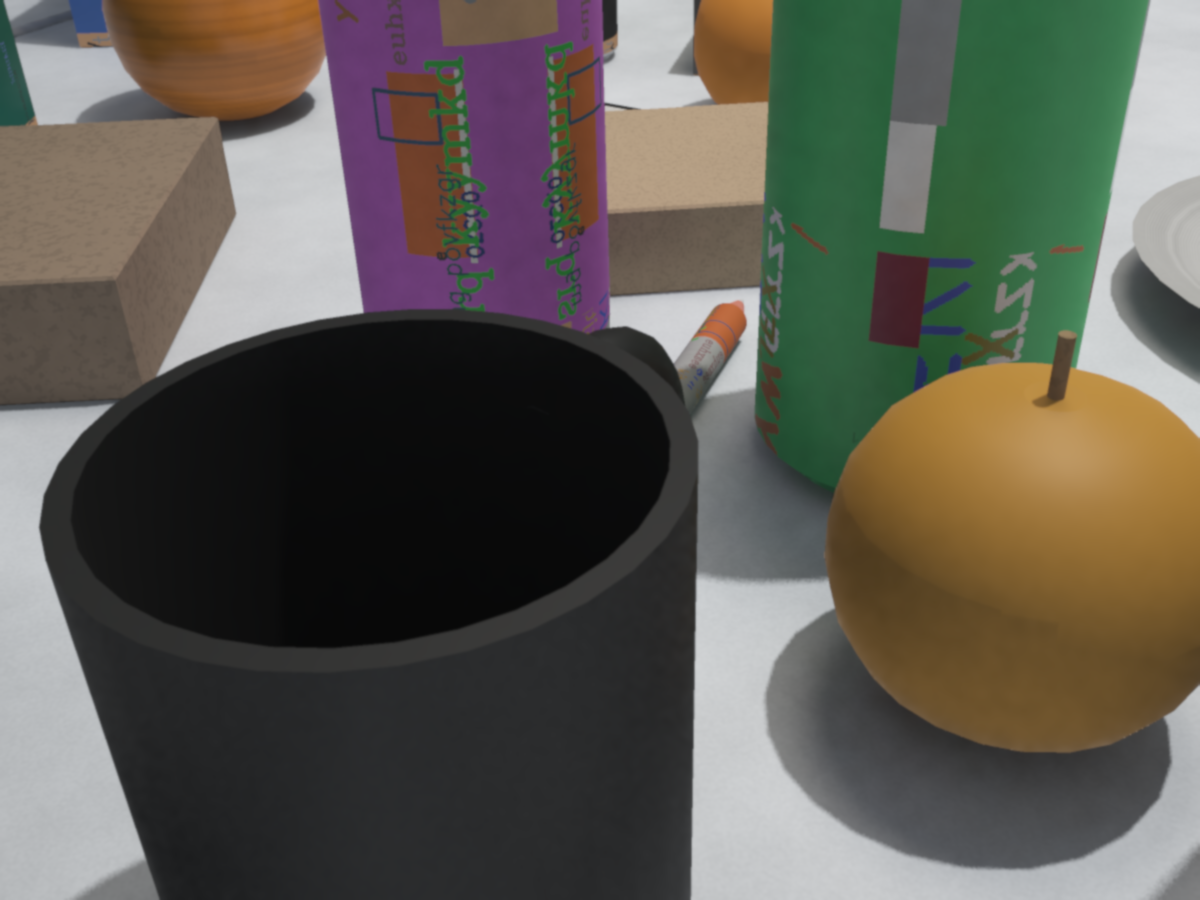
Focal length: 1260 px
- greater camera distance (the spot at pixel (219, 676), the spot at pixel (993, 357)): The spot at pixel (993, 357)
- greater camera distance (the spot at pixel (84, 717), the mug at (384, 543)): The spot at pixel (84, 717)
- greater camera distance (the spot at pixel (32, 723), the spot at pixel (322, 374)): The spot at pixel (32, 723)
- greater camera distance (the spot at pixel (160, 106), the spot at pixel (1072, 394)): The spot at pixel (160, 106)
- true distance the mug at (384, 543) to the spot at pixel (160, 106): 389 mm
